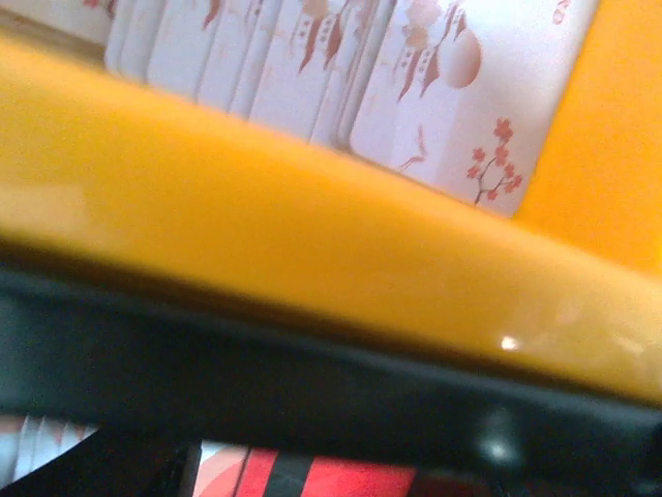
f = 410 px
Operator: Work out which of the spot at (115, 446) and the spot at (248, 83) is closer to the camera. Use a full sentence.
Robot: Comparing the spot at (115, 446) with the spot at (248, 83), the nearer to the camera is the spot at (115, 446).
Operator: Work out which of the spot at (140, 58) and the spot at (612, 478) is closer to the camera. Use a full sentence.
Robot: Comparing the spot at (140, 58) with the spot at (612, 478), the nearer to the camera is the spot at (612, 478).
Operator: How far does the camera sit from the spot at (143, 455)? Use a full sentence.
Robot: Looking through the camera, the spot at (143, 455) is about 6.7 cm away.
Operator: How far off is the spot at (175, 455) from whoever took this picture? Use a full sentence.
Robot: The spot at (175, 455) has a depth from the camera of 8.0 cm.
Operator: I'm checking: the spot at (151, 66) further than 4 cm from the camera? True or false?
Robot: True
